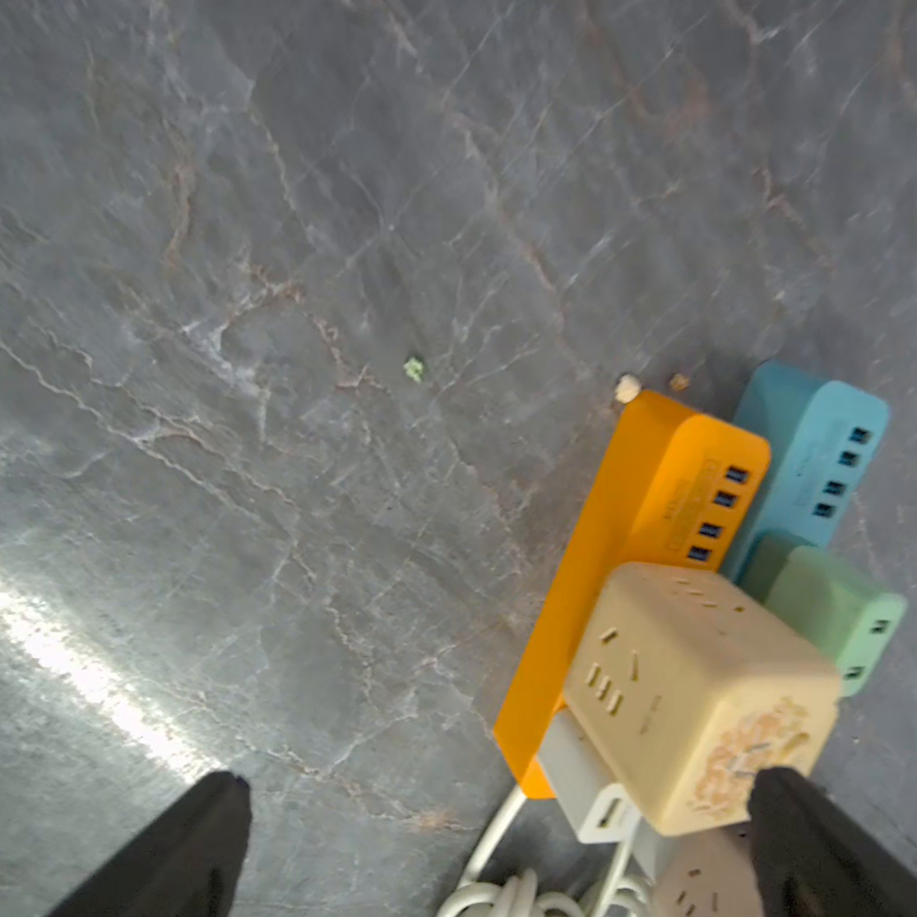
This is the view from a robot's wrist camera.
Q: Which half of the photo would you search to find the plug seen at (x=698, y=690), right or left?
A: Right
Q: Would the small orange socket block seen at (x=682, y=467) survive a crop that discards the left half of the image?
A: Yes
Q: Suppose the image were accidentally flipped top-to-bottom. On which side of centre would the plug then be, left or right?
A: Right
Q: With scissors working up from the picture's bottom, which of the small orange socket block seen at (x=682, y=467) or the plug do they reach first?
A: The plug
